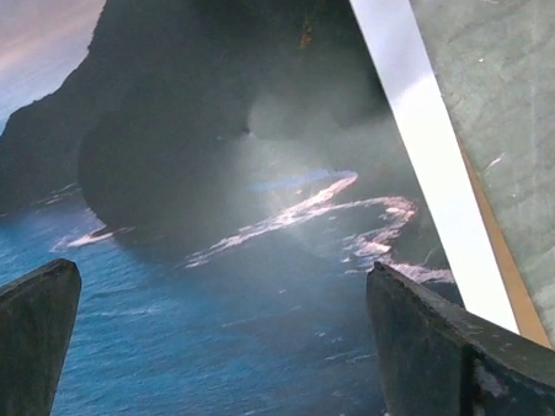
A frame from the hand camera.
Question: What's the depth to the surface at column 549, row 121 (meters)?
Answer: 0.187

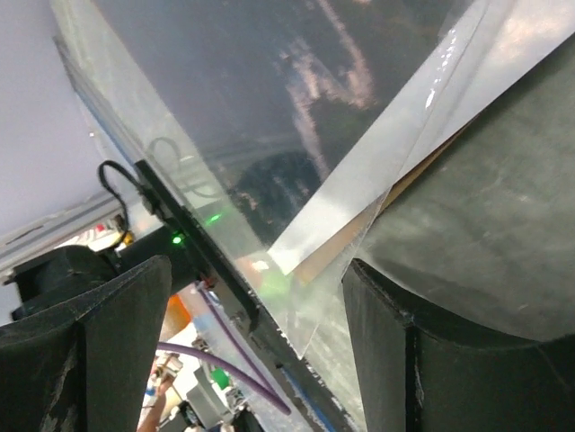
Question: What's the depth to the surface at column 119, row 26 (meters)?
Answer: 0.247

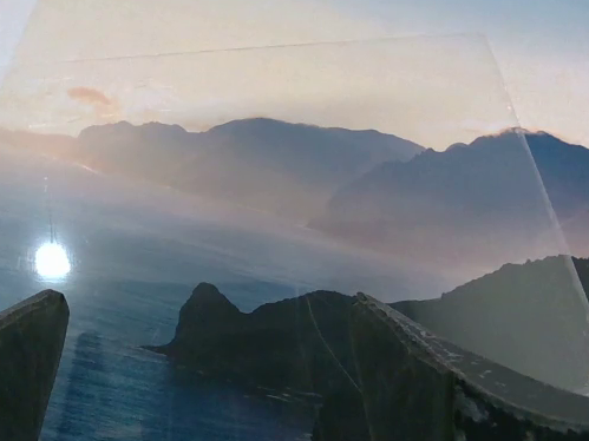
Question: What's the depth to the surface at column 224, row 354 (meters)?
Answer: 0.167

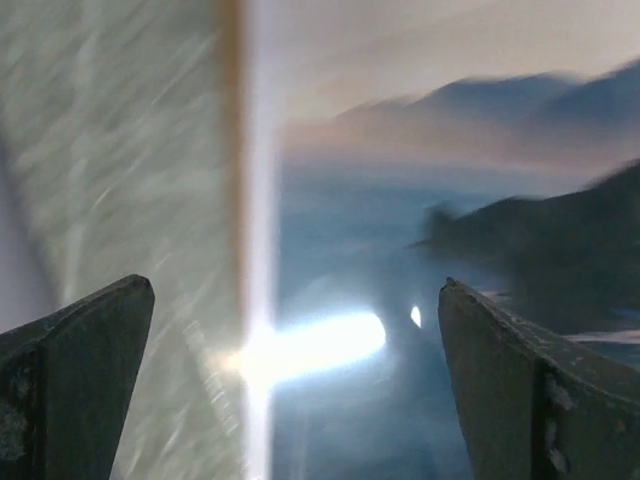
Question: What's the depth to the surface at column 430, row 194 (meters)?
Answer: 0.303

